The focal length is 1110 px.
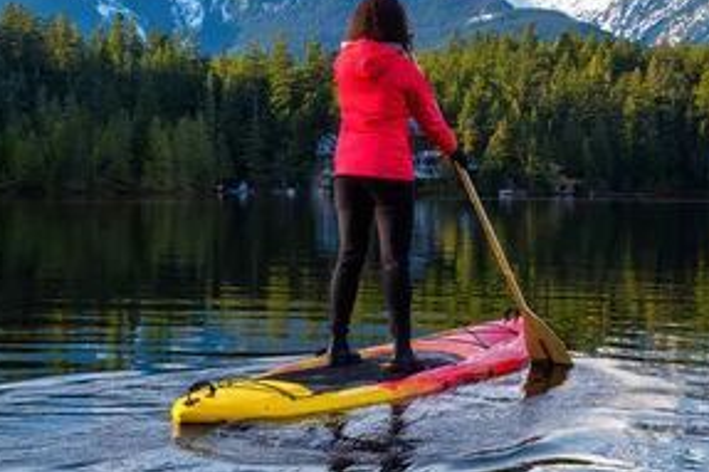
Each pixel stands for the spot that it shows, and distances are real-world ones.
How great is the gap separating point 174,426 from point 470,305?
45.2 ft

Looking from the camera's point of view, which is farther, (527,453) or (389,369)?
(389,369)

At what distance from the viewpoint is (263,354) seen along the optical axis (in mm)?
16479

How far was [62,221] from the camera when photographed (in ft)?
205

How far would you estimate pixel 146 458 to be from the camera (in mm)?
9266

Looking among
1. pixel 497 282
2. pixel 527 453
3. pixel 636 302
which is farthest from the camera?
pixel 497 282

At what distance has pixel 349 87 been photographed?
1147 cm

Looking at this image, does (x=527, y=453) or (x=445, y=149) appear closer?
(x=527, y=453)

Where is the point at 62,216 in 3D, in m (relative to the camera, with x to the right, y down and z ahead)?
(-17.70, -1.26, 69.50)

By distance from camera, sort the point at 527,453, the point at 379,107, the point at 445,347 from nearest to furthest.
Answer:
the point at 527,453, the point at 379,107, the point at 445,347

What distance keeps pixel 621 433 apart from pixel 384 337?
7.88 metres

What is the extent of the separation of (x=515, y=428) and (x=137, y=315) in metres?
12.3

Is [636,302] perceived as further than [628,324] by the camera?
Yes

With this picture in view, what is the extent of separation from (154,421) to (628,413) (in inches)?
187

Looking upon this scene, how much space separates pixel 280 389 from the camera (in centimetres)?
1073

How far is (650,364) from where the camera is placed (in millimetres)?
14899

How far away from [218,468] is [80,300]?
616 inches

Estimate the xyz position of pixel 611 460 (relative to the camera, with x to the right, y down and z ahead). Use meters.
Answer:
(2.17, 1.90, 9.32)

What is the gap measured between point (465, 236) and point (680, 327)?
35.1 meters

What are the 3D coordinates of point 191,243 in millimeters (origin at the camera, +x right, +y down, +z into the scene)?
(-6387, 269, 44575)

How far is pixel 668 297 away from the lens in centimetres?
2429

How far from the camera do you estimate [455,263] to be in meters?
35.7

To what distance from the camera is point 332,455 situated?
367 inches
